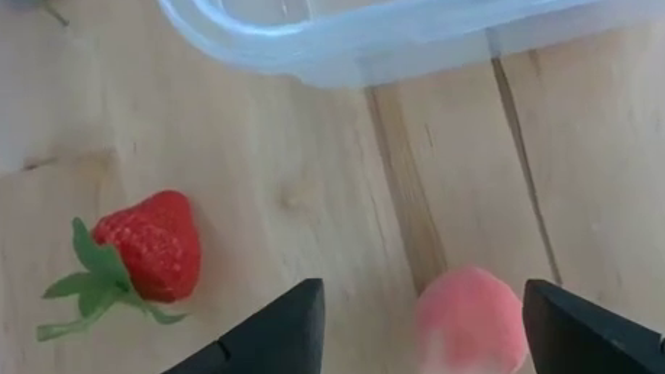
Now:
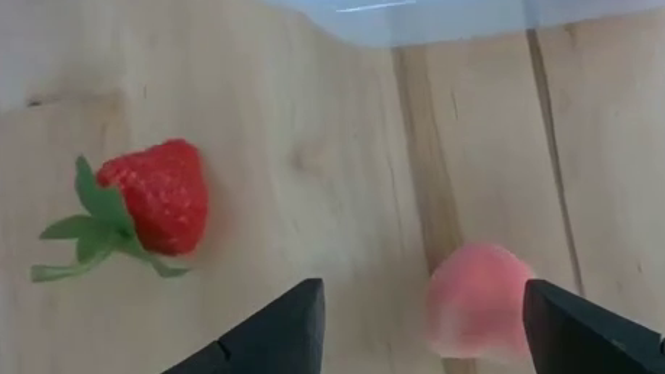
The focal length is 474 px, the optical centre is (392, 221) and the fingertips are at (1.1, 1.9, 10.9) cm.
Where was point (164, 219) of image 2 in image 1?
[159, 269]
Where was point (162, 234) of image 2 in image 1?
[159, 283]
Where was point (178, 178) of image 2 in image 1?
[169, 228]
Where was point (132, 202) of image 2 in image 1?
[127, 255]
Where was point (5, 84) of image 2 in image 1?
[1, 150]
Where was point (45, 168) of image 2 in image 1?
[44, 229]
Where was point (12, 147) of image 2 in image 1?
[11, 211]
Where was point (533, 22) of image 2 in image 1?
[497, 52]
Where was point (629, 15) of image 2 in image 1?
[587, 36]
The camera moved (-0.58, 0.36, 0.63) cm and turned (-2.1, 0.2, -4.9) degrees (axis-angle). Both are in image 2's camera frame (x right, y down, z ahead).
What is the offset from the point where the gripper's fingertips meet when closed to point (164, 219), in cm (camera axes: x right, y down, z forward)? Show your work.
Same point in image 1: (159, 269)
Lens distortion: small, but the shift is too small to rely on once the turn is undone
Depth by eye: about 12.8 cm
Right of the camera = (x - centre x) * depth / focal length = (164 - 392) * 12.8 / 474 = -6.2 cm
Down from the camera = (y - centre y) * depth / focal length = (219 - 221) * 12.8 / 474 = -0.1 cm
Offset = (right, down, depth) - fingertips = (-6.2, -0.1, 12.8) - (1.1, 1.9, 10.9) = (-7.3, -2.0, 1.9) cm
Would closing now pinch that exact spot? no
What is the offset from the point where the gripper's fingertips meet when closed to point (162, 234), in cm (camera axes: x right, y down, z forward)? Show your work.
Same point in image 1: (159, 283)
Lens distortion: small, but the shift is too small to rely on once the turn is undone
Depth by eye: about 12.9 cm
Right of the camera = (x - centre x) * depth / focal length = (162 - 392) * 12.9 / 474 = -6.3 cm
Down from the camera = (y - centre y) * depth / focal length = (234 - 221) * 12.9 / 474 = 0.4 cm
Offset = (right, down, depth) - fingertips = (-6.3, 0.4, 12.9) - (1.1, 1.9, 10.9) = (-7.4, -1.5, 2.0) cm
Would closing now pinch that exact spot? no
